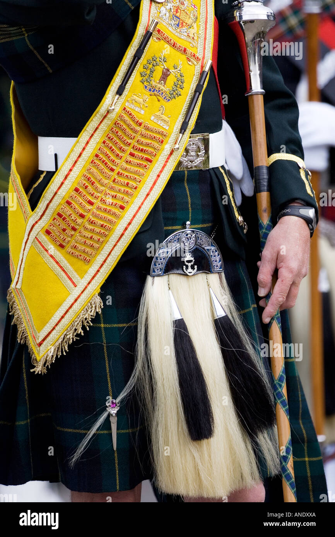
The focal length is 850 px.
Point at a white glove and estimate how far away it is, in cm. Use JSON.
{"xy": [236, 166], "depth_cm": 155.7}
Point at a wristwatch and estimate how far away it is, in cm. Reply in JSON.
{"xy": [300, 213], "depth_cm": 145.7}
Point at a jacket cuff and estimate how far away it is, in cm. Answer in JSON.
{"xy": [289, 182], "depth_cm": 148.6}
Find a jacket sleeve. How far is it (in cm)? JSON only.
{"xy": [276, 123], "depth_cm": 154.2}
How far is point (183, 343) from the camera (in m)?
1.379
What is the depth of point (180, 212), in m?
1.425
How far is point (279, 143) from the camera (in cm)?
153.4
